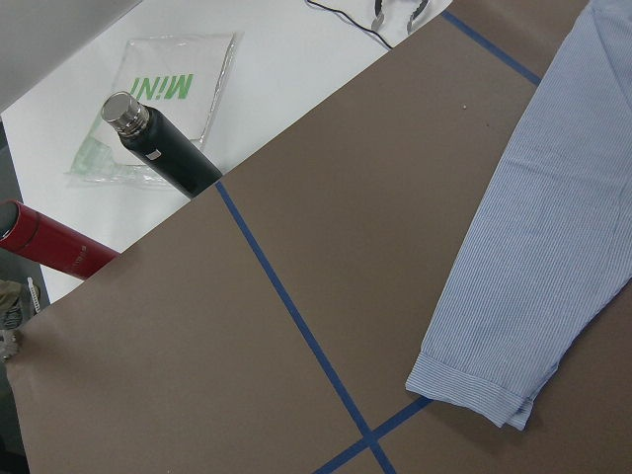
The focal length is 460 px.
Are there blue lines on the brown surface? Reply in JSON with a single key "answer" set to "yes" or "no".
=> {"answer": "yes"}
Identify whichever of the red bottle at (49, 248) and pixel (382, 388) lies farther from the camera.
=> the red bottle at (49, 248)
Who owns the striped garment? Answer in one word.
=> Unknown
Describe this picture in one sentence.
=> A light blue, finely striped piece of clothing lies on a brown surface marked with blue lines, with a dark bottle, a red bottle and a clear plastic package near a white surface beyond it.
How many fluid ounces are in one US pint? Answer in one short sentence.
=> One US pint is 16 US fluid ounces.
